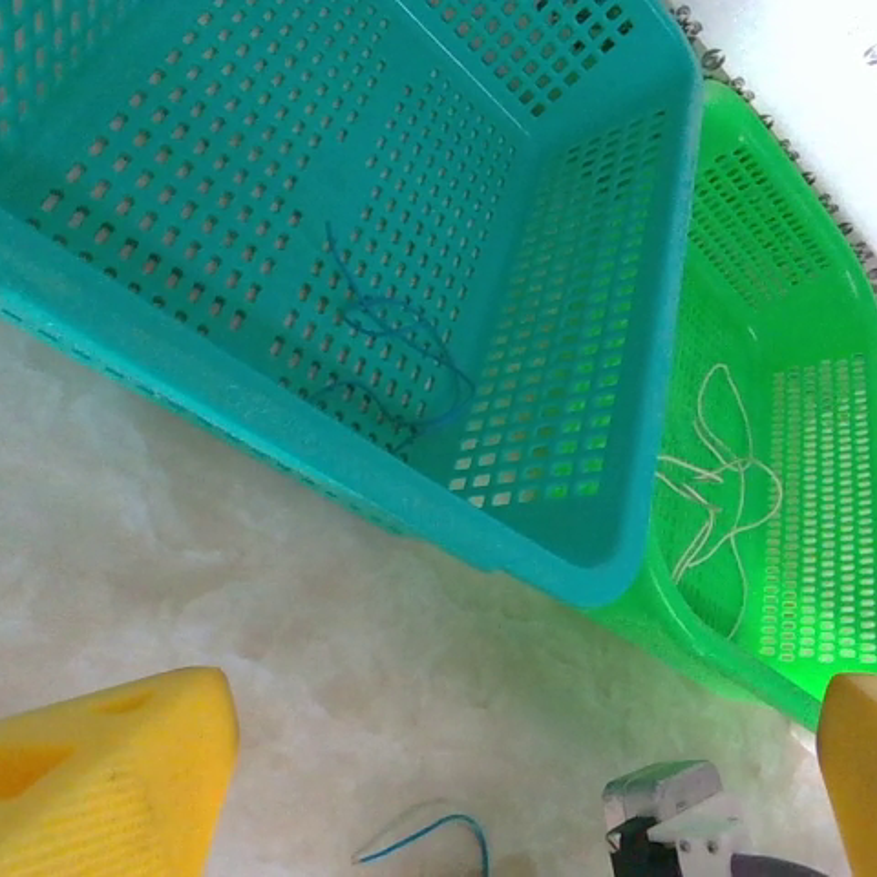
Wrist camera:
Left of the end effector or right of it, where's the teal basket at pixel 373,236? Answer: Left.
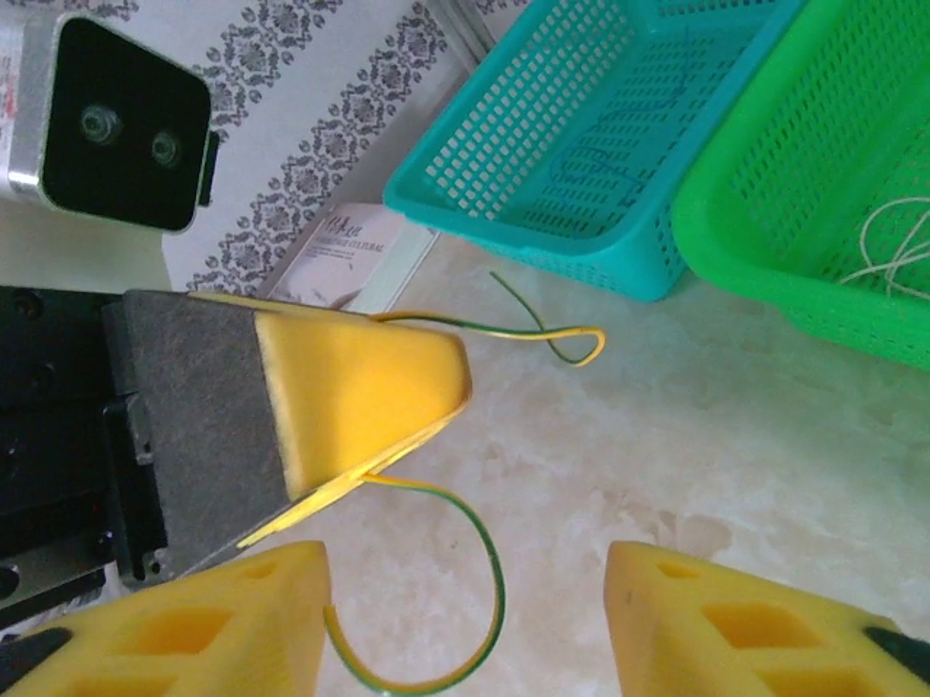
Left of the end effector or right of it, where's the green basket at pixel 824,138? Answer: Right.
